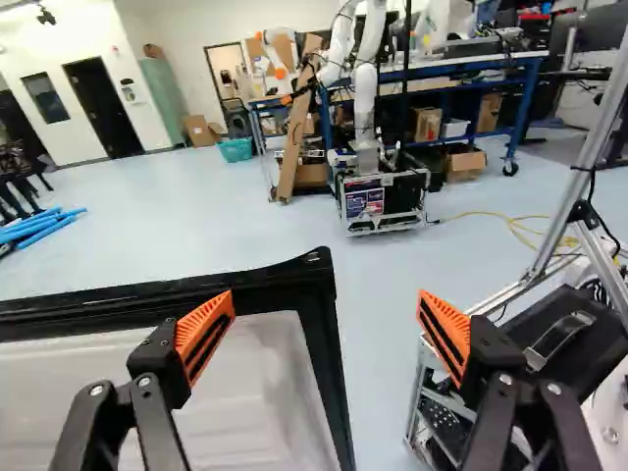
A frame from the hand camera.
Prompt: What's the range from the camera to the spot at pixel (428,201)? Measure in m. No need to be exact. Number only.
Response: 2.02

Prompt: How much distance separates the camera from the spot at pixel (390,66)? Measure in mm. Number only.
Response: 1684

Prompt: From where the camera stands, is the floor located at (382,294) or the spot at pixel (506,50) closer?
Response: floor located at (382,294)

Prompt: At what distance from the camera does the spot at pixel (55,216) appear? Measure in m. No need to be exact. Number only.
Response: 2.52

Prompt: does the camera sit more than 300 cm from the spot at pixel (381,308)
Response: No

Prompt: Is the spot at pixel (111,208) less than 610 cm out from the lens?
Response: Yes

